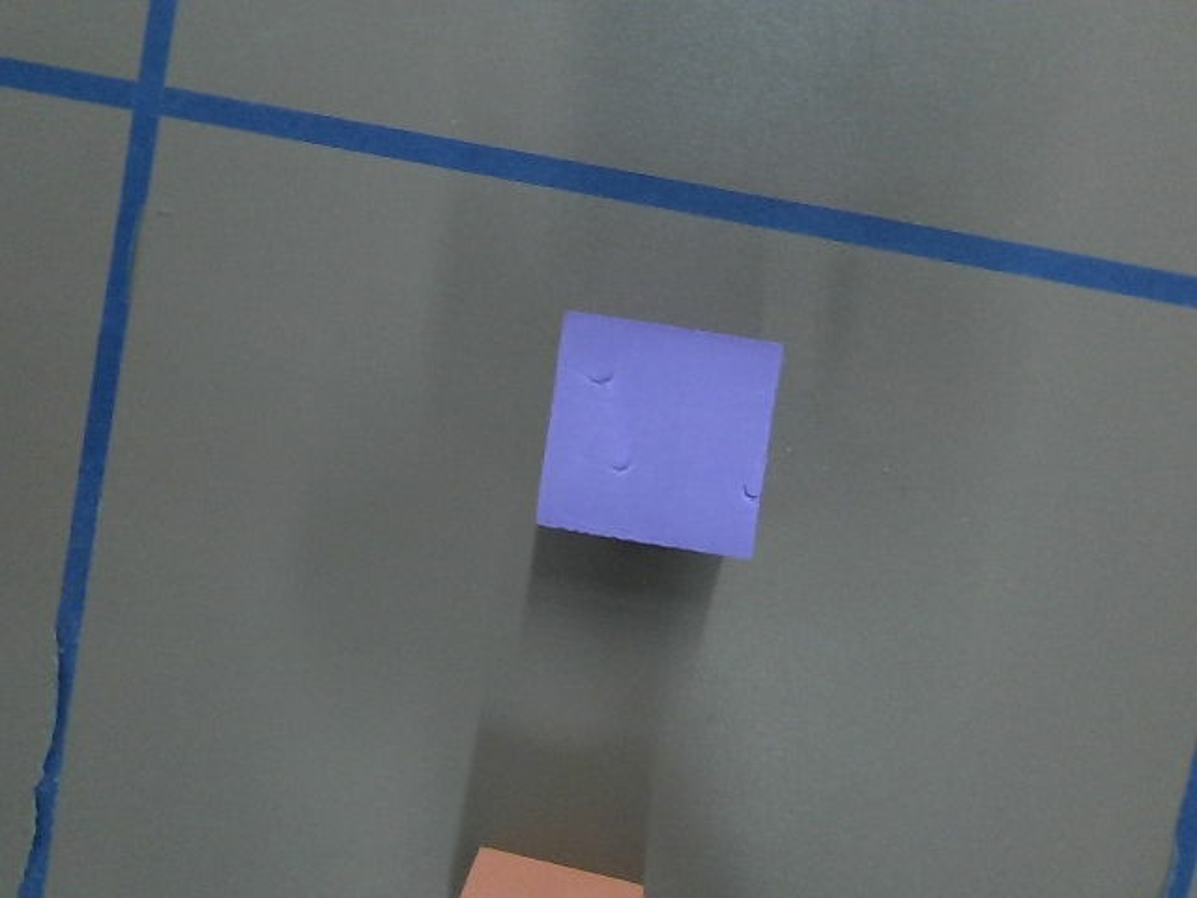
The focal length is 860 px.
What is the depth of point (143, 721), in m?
0.320
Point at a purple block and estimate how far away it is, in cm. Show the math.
Pixel: (659, 434)
Edge pixels: (551, 419), (767, 452)
Apparent span = √((767 - 551)² + (452 - 419)²) = 219 px
Physical span ≈ 6.0 cm
Depth = focal length × physical span / apparent span = 860 × 6.0 / 219 = 23.6 cm
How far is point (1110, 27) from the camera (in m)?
0.277
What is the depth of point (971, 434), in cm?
29.1
